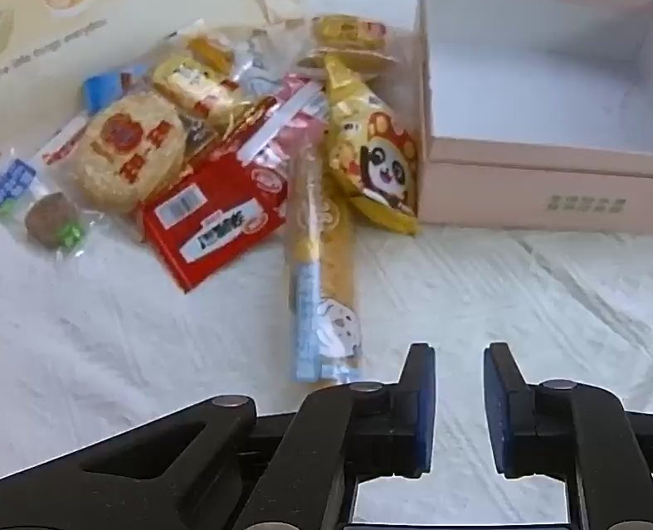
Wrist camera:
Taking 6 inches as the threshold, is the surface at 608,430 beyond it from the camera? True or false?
false
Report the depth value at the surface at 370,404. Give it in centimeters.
9.7 centimeters
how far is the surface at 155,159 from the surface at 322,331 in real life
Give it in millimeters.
161 millimeters
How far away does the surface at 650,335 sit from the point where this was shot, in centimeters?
31.5 centimeters
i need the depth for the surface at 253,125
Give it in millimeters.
392 millimeters
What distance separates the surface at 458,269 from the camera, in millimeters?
351 millimeters
